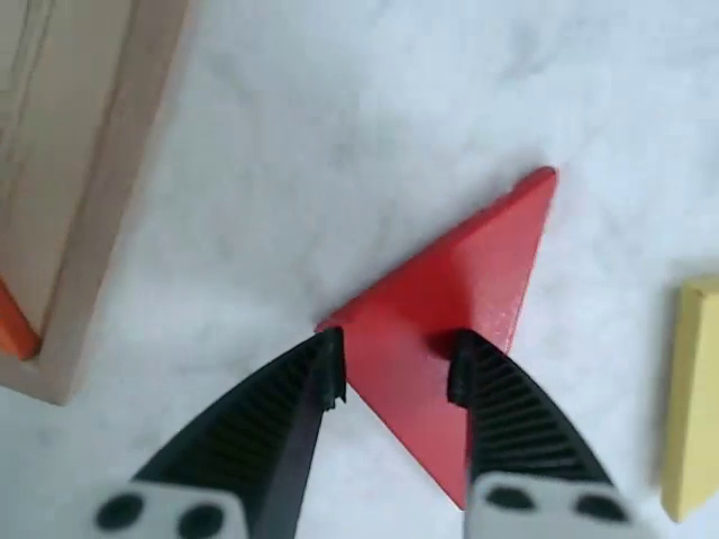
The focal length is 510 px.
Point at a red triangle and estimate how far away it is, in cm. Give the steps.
Position in the image: (461, 304)
Edge pixels: (359, 295), (512, 339)
Apparent span = sqrt((512 - 359)**2 + (339 - 295)**2) = 159 px
True span ~ 4.3 cm
Depth = focal length * true span / apparent span = 510 * 4.3 / 159 = 13.8 cm
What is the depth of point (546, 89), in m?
0.116
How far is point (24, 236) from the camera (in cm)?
13.0
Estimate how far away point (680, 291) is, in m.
0.132
